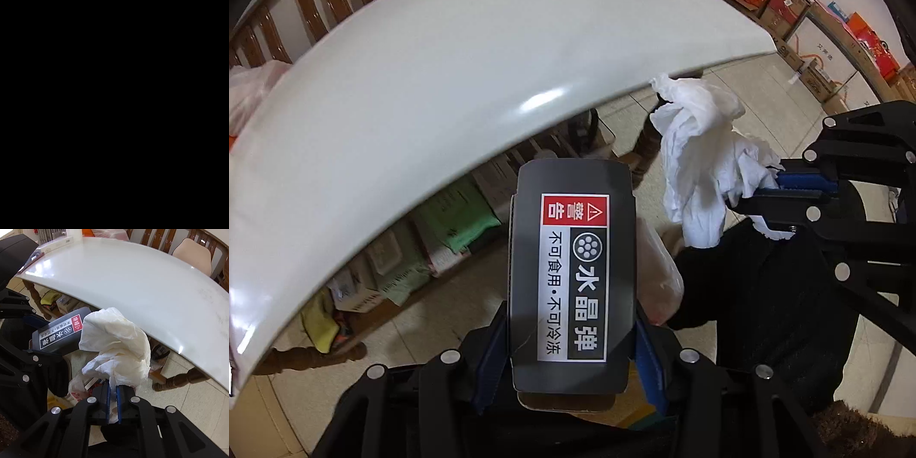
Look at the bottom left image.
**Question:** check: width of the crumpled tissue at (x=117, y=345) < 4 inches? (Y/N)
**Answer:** Y

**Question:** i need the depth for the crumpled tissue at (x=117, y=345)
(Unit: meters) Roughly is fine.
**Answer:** 0.10 meters

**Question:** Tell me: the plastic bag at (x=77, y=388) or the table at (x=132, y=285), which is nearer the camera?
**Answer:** the table

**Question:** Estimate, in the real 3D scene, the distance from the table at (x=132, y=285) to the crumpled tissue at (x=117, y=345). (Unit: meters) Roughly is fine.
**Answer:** 0.17 meters

